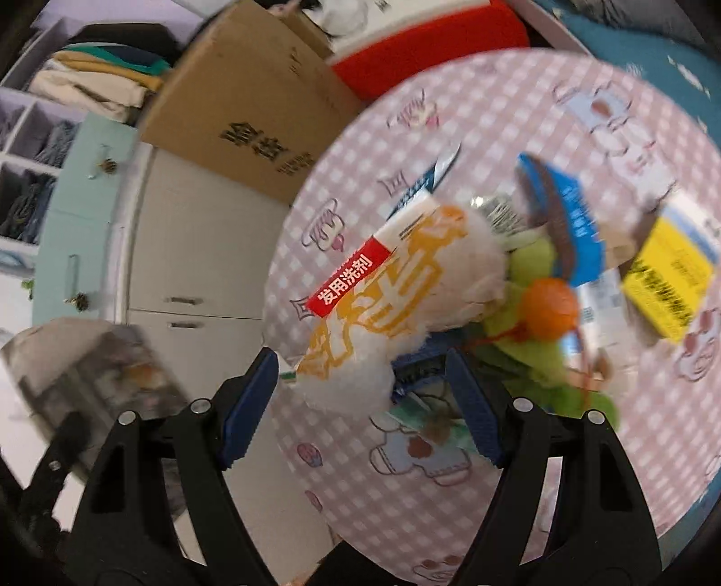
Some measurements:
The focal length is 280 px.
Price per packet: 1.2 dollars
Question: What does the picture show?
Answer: A gripper is held over a round table with a pink checked cloth, on which plastic packaging, small boxes and other items are piled, with cabinets and a brown box nearby.

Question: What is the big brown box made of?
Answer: Cardboard, it seems

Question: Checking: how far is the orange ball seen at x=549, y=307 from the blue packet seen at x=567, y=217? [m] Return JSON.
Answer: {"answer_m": 0.059}

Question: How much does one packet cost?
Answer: One packet costs 1.2 dollars.

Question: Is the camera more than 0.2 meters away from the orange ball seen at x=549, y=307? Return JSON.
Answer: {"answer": false}

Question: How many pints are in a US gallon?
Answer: There are 8 pints in a US gallon.

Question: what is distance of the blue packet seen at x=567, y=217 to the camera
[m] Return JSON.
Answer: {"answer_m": 0.123}

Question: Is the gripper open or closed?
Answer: Open

